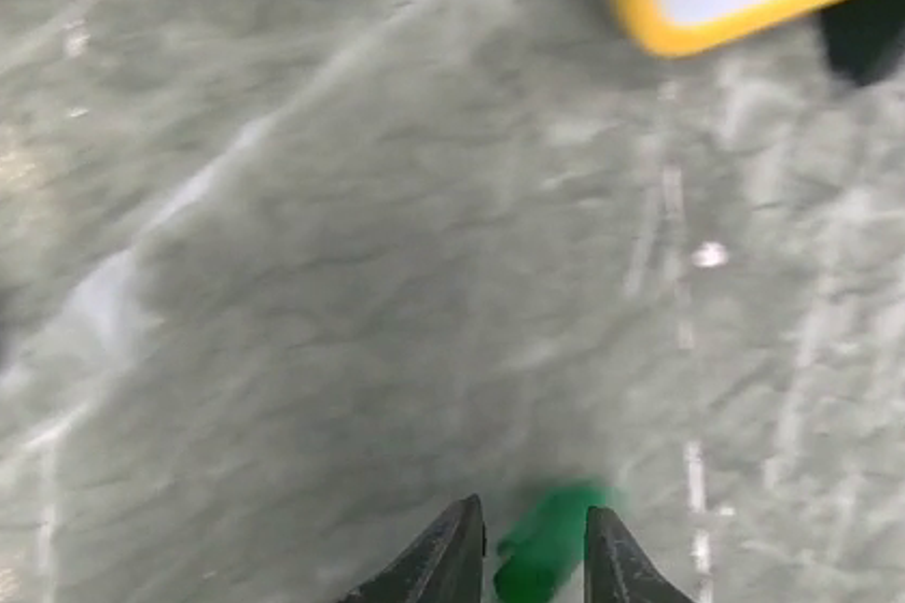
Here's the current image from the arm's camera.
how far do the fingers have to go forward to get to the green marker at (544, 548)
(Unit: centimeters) 0.7 cm more.
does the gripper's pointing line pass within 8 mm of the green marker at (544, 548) No.
